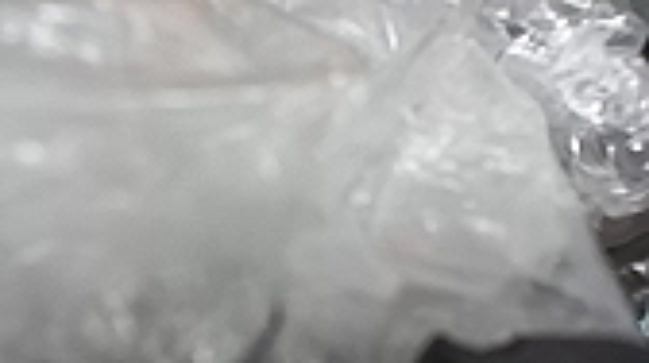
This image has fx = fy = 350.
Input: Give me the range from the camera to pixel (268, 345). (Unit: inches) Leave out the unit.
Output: 5.5
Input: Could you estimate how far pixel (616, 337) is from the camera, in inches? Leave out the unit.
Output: 4.2
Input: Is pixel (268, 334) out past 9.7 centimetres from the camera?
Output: Yes
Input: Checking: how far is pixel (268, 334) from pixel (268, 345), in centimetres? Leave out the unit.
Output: 0.4
